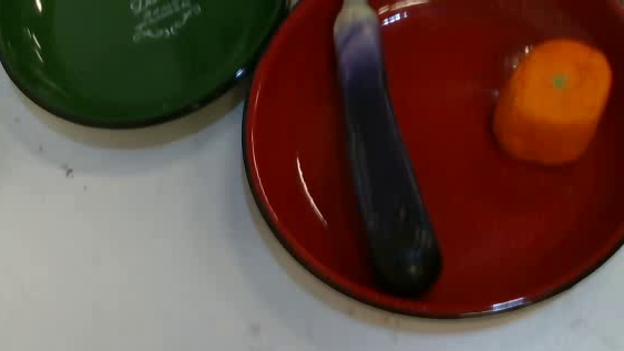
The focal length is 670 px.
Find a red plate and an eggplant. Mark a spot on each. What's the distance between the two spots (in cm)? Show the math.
Red plate: pixel (287, 209), depth ≈ 42.2 cm
Eggplant: pixel (387, 187), depth ≈ 39.2 cm
Offset across the image ≈ 5.8 cm
Depth offset = 42.2 - 39.2 = 3.0 cm
Distance = √(offset across the image² + depth offset²) = √(5.8² + 3.0²) = 6.5 cm
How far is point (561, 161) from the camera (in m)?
0.405
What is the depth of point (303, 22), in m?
0.446
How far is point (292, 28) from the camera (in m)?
0.443
